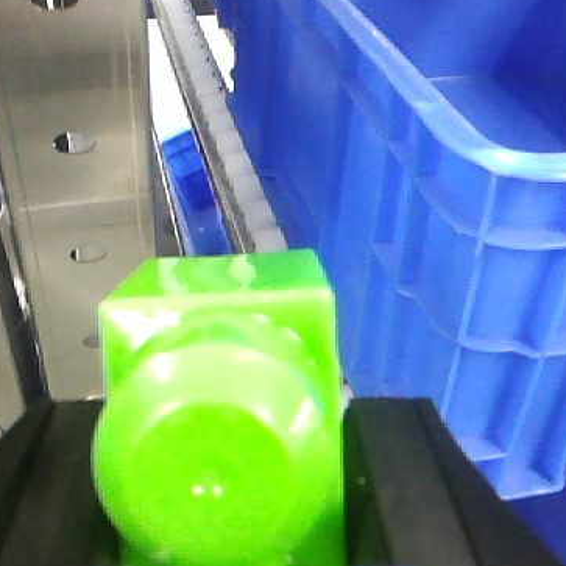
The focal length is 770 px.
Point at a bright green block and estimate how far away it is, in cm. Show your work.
Location: (219, 468)
Edge pixels: (93, 448), (338, 443)
Size in the image = √((338 - 93)² + (448 - 443)²) = 245 px
Actual size ≈ 2.8 cm
Distance from the camera = focal length × actual size / size in the image = 770 × 2.8 / 245 = 8.8 cm
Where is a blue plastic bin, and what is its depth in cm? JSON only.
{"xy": [485, 100], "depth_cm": 63.8}
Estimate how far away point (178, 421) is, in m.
0.083
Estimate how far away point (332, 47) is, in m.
0.339
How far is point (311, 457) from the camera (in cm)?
8.7
